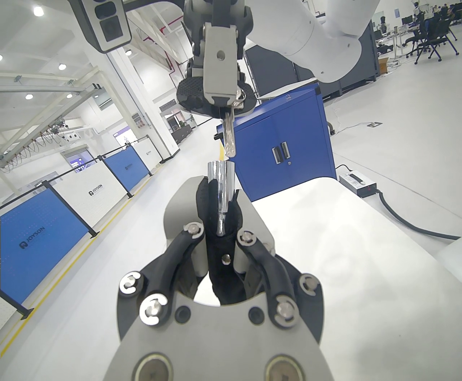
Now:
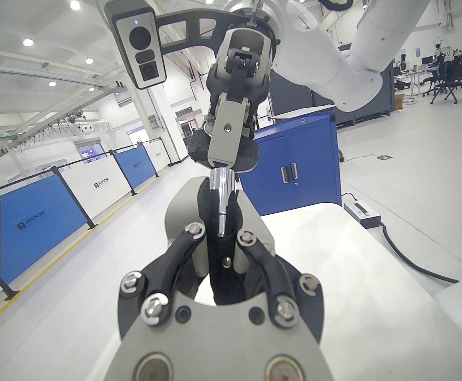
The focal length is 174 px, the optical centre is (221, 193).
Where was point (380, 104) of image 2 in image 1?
[365, 71]
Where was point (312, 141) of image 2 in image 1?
[300, 117]
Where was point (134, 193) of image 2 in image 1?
[130, 195]
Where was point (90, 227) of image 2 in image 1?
[92, 235]
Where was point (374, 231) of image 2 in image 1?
[371, 198]
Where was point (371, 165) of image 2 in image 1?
[362, 134]
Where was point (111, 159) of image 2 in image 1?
[101, 164]
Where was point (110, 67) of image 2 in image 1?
[85, 70]
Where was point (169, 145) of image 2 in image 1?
[157, 142]
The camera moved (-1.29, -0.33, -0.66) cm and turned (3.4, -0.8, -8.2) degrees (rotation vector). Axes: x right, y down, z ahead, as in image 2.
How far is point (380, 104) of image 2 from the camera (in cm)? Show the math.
Same point in image 1: (365, 71)
Lens distortion: too large to triangulate
Depth ≈ 336.4 cm
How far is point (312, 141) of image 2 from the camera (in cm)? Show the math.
Same point in image 1: (300, 117)
Lens distortion: small
Without the rotation = (300, 117) rotated by (-3.4, 0.8, 8.2) degrees = (310, 140)
Shift in x = 310 - 312 = -2 px, too small to triangulate
Depth ≈ 100.3 cm
